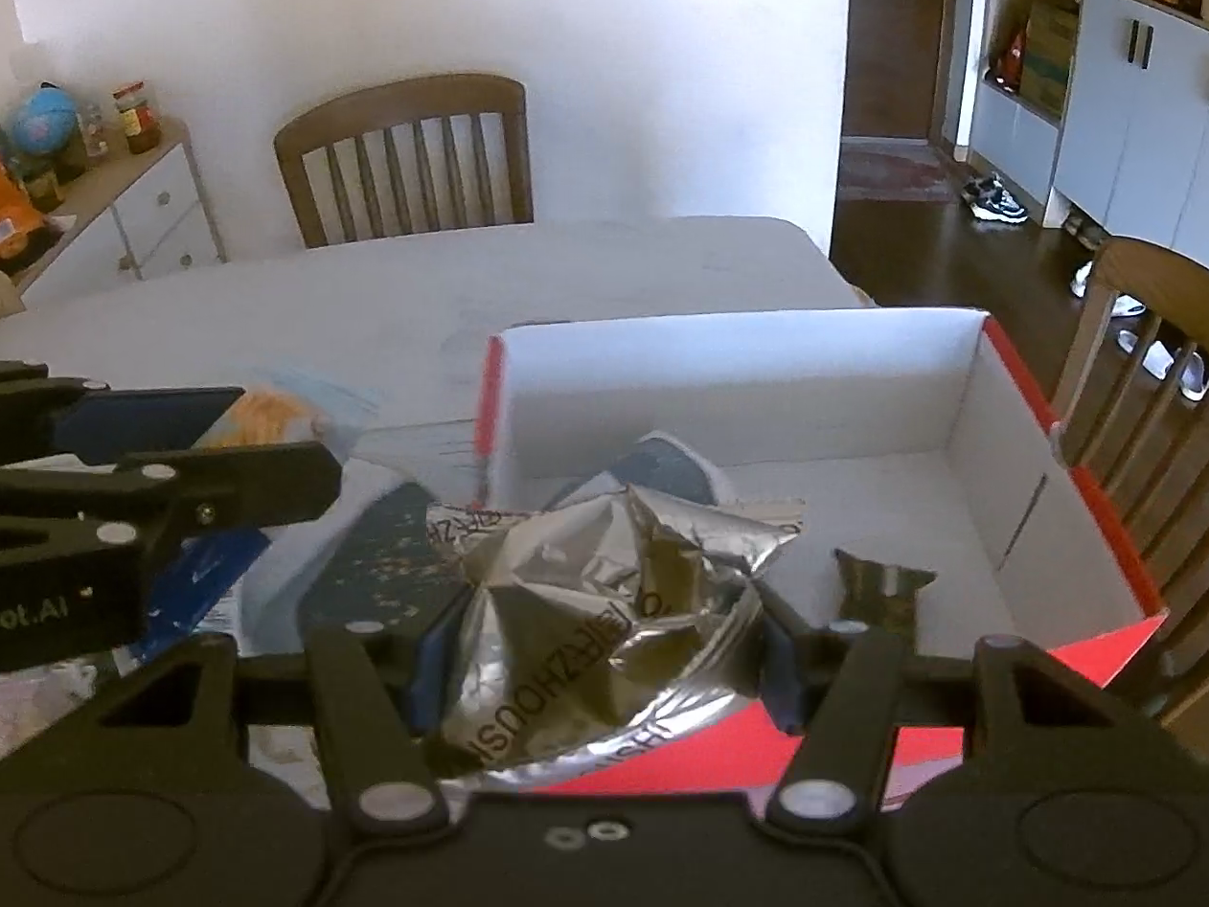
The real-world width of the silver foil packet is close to 0.049 m.
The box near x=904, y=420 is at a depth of 0.411 m.
